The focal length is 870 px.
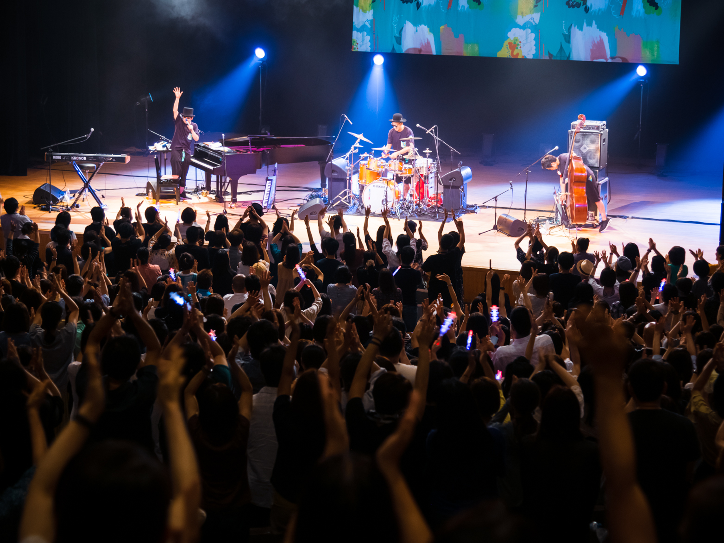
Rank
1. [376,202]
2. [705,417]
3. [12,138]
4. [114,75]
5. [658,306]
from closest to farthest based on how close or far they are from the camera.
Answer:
[705,417]
[658,306]
[376,202]
[12,138]
[114,75]

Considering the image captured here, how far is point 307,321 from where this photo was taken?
4780mm

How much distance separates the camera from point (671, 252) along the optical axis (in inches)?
273

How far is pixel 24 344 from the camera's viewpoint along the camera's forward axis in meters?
4.20

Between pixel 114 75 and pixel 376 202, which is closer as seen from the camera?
pixel 376 202

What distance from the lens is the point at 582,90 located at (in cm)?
1812

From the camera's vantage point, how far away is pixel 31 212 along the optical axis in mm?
11499

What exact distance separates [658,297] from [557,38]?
917 centimetres

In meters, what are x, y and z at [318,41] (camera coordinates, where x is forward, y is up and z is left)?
(18.66, 4.96, 0.94)

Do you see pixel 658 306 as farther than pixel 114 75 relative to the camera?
No

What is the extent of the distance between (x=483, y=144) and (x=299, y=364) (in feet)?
50.2

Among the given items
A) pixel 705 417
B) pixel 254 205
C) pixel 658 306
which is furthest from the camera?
pixel 254 205

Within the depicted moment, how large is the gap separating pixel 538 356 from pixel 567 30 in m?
11.3

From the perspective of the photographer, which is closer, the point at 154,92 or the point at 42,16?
the point at 42,16

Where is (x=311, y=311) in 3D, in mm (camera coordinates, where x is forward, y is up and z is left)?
(5279, -241, 305)

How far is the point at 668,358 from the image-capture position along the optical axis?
13.5 ft

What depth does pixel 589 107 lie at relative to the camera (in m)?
18.1

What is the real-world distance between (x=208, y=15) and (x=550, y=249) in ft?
43.0

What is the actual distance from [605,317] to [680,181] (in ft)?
42.5

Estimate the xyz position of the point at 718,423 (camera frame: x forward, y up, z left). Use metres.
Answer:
(3.47, -0.61, -1.42)

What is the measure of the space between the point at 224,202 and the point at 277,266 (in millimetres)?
5257

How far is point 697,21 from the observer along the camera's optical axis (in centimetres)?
1631

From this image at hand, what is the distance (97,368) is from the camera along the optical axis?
2.00m
